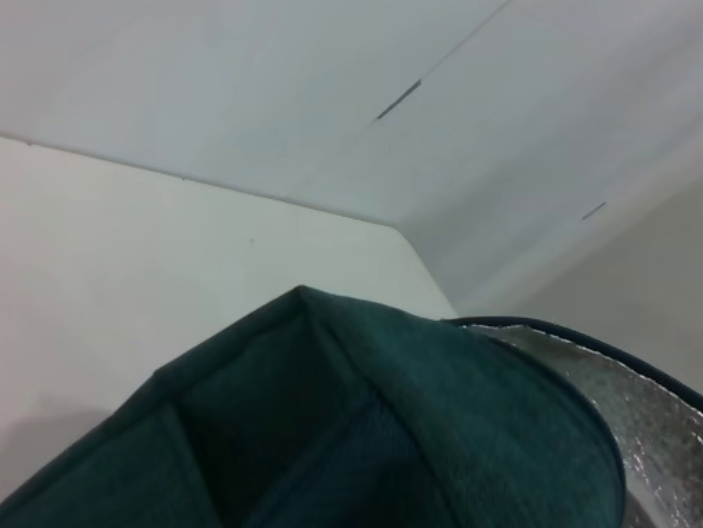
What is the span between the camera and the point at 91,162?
0.497m

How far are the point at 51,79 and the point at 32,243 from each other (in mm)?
85

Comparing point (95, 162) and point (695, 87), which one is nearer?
point (95, 162)

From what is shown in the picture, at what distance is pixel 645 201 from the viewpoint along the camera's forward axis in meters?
1.503

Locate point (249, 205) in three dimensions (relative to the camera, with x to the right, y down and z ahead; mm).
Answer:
(-78, -45, 636)

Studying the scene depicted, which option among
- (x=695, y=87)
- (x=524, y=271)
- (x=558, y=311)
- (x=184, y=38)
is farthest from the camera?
(x=558, y=311)

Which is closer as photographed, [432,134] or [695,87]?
[432,134]

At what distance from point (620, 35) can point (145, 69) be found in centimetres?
47.8

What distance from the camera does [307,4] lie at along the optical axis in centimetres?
48.0

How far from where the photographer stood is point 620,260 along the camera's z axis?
5.387ft

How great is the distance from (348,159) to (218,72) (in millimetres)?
213

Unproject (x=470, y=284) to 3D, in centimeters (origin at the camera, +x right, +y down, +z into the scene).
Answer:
(18.5, 3.1, 132.0)

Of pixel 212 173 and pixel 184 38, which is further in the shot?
pixel 212 173

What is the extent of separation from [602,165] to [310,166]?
1.919 feet

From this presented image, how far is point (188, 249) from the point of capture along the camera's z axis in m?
0.525

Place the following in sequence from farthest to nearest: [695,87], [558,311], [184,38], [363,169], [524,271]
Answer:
1. [558,311]
2. [524,271]
3. [695,87]
4. [363,169]
5. [184,38]

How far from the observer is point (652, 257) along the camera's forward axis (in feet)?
5.323

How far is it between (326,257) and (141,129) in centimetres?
23.6

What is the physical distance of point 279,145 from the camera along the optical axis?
1.986ft

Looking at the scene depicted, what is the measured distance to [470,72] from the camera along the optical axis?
0.668 metres

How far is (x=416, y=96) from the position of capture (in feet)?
2.141

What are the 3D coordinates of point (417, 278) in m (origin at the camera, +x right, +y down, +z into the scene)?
(0.067, 0.015, 0.855)

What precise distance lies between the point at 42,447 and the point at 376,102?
0.379 meters
